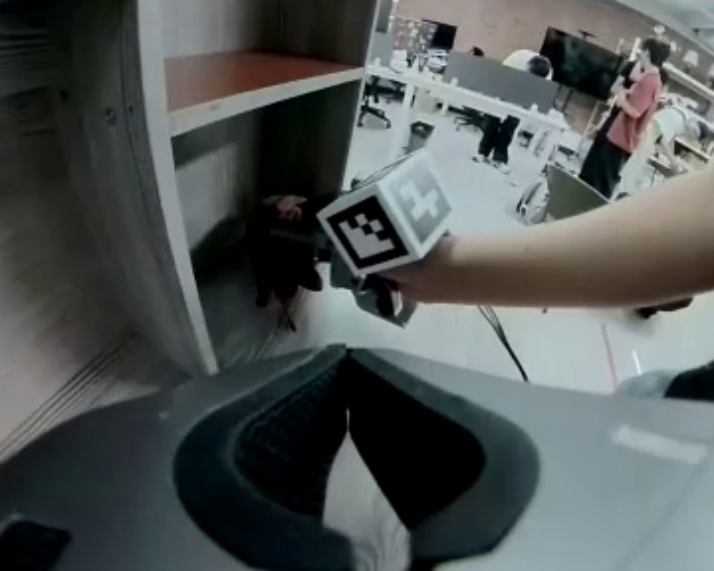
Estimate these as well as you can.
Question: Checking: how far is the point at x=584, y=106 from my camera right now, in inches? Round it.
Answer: 134 in

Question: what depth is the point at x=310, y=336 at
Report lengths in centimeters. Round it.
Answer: 37 cm

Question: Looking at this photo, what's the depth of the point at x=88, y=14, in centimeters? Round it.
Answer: 7 cm

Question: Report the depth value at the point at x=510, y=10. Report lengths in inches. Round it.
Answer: 113 in

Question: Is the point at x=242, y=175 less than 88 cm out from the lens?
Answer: Yes

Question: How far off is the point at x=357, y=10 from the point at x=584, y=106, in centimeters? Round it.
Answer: 522 cm

